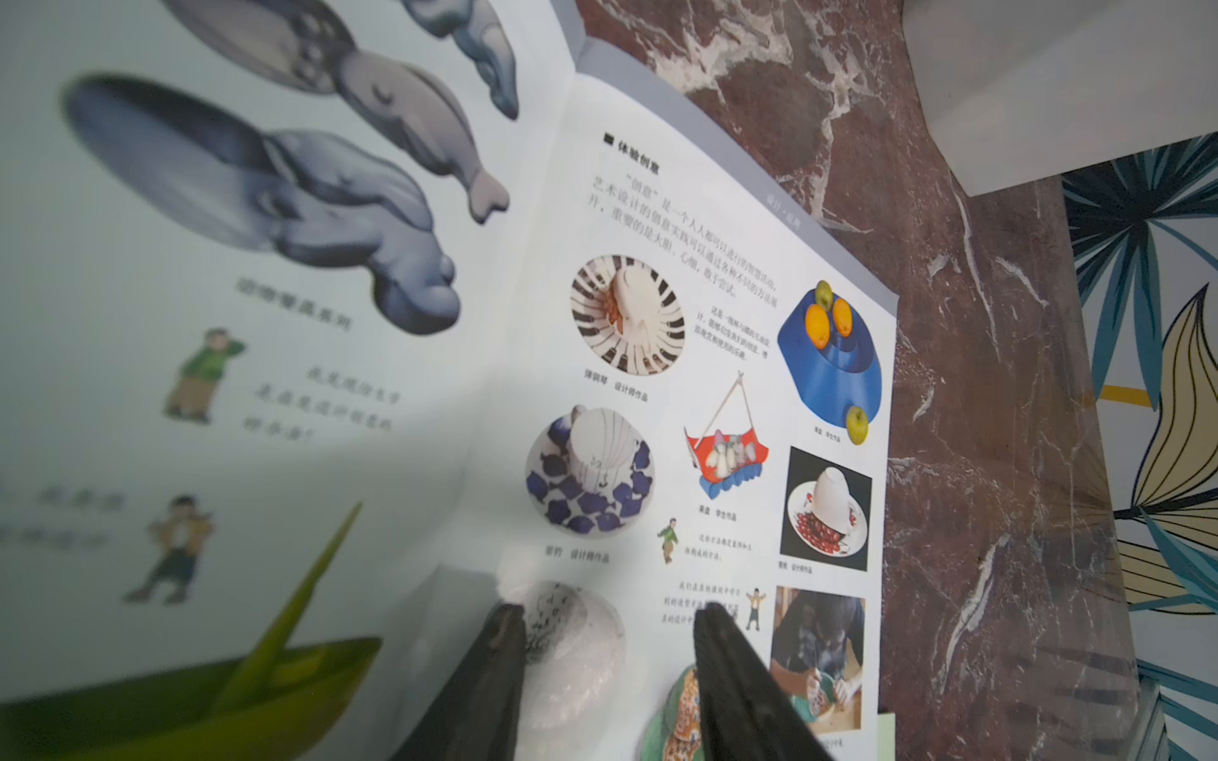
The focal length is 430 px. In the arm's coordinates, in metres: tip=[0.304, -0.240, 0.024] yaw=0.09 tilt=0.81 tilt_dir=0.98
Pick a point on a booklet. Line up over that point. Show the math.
Booklet: at (438, 344)
Going straight down, the gripper lands at: (577, 599)
Offset right in the image ≈ -0.036 m
Offset up in the image ≈ 0.057 m
Image right, in the arm's axes = (cos(yaw), sin(yaw)) = (cos(0.09), sin(0.09)) = (0.996, 0.090)
Image up, in the arm's axes = (-sin(yaw), cos(yaw)) = (-0.090, 0.996)
Move = offset right · image right + offset up · image up = -0.036 · (0.996, 0.090) + 0.057 · (-0.090, 0.996) = (-0.041, 0.054) m
Target = tip + move = (0.304, -0.240) + (-0.041, 0.054) = (0.263, -0.186) m
Length of the move = √((-0.041)² + 0.054²) = 0.068 m
Lined up already (within 0.02 m)? 0.068 ≥ 0.02, so no
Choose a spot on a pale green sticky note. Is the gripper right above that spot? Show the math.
Pale green sticky note: at (885, 727)
Going straight down, the gripper lands at: (577, 599)
Offset right in the image ≈ 0.146 m
Offset up in the image ≈ -0.073 m
Image right, in the arm's axes = (cos(yaw), sin(yaw)) = (cos(0.09), sin(0.09)) = (0.996, 0.090)
Image up, in the arm's axes = (-sin(yaw), cos(yaw)) = (-0.090, 0.996)
Move = offset right · image right + offset up · image up = 0.146 · (0.996, 0.090) + (-0.073) · (-0.090, 0.996) = (0.152, -0.060) m
Target = tip + move = (0.304, -0.240) + (0.152, -0.060) = (0.456, -0.300) m
Length of the move = √(0.152² + (-0.060)²) = 0.163 m
Lined up (within 0.02 m)? 0.163 ≥ 0.02, so no
